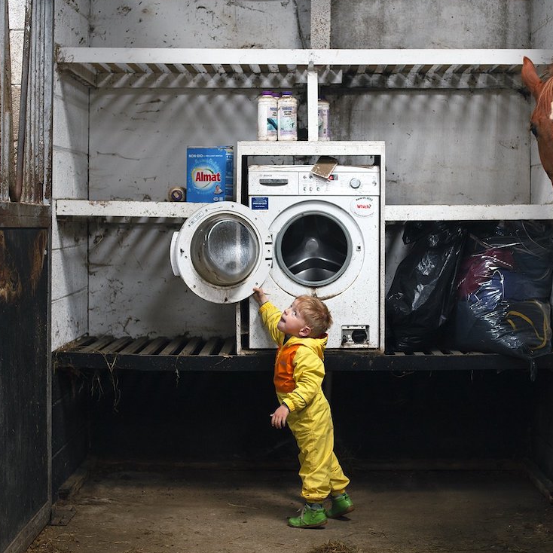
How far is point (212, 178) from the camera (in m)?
3.93
